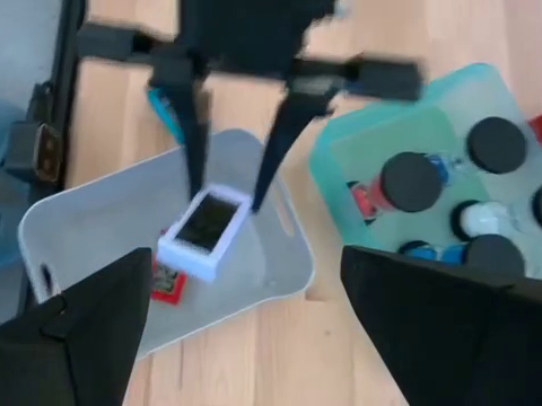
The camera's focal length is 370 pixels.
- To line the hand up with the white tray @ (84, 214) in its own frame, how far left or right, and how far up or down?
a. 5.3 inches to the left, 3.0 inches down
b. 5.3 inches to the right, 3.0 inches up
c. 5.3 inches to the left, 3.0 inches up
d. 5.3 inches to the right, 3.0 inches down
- a. 5.3 inches to the left, 3.0 inches down
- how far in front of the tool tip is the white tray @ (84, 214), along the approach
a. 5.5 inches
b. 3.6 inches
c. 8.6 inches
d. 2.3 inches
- c. 8.6 inches
